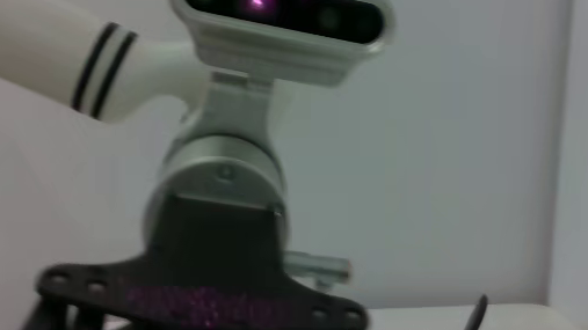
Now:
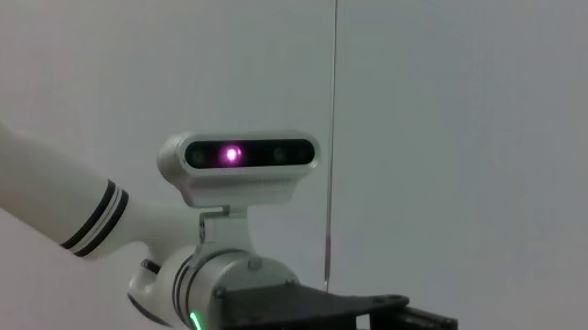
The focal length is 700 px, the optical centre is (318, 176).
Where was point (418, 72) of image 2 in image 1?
out of view
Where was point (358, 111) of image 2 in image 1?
hidden
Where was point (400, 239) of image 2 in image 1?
[306, 139]
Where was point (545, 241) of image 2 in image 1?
[443, 137]
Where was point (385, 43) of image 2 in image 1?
out of view
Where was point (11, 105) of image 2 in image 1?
out of view
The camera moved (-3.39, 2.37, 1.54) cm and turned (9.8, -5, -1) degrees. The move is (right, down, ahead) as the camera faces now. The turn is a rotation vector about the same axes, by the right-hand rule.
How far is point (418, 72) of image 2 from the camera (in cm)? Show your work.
Match in image 1: out of view, so can't triangulate
Depth ≈ 73.7 cm
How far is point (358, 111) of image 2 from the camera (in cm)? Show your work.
Match in image 1: hidden, so can't triangulate
Depth ≈ 73.3 cm
